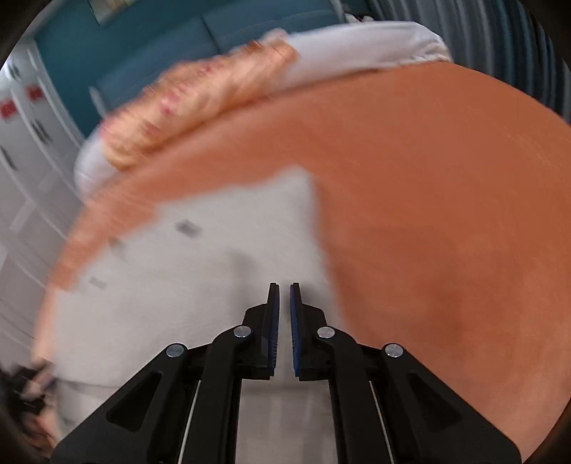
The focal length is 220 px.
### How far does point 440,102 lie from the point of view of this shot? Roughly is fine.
29cm

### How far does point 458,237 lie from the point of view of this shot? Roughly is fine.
14cm

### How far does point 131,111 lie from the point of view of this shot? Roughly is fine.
54cm

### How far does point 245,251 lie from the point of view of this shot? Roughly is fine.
18cm

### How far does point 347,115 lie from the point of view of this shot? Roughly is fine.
33cm

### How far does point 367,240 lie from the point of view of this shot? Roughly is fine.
17cm

